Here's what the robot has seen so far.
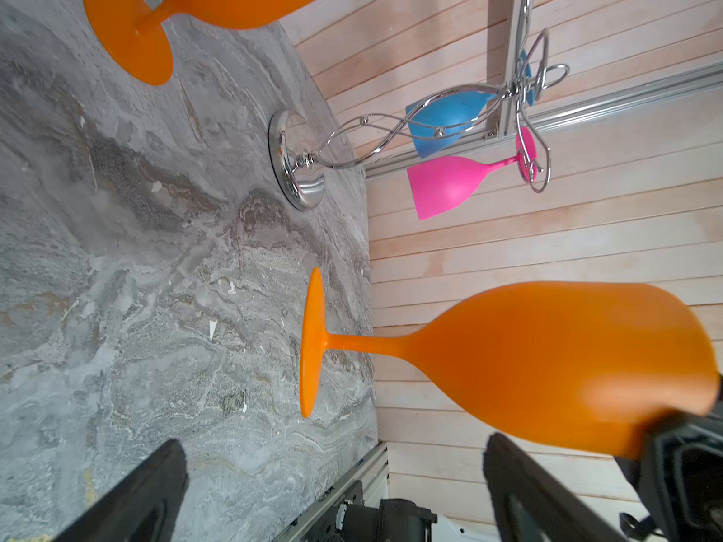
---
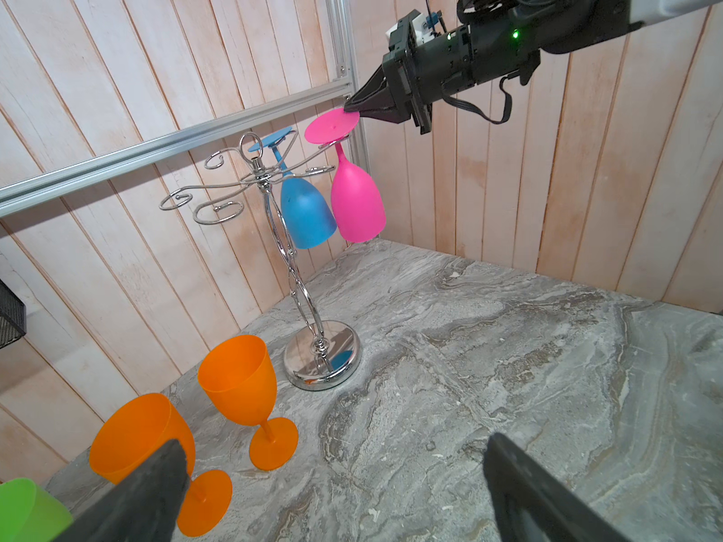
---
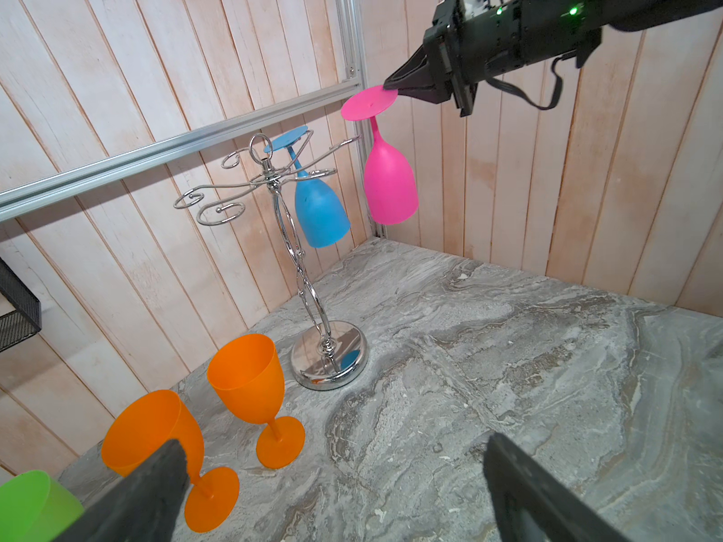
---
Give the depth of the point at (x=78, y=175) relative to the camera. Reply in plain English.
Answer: It's 0.399 m away.
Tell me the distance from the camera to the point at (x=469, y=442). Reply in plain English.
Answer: I'd estimate 0.406 m.
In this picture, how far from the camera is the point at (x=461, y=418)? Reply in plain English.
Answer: 0.433 m, roughly.
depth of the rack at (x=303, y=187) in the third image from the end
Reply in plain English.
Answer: About 0.477 m.
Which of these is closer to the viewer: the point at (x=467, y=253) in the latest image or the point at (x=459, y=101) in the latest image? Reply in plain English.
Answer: The point at (x=459, y=101) in the latest image is nearer.
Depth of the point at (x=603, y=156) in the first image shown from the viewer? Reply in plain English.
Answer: The camera is 0.786 m from the point at (x=603, y=156) in the first image shown.
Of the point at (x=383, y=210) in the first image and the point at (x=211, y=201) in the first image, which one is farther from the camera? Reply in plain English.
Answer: The point at (x=383, y=210) in the first image is the more distant one.
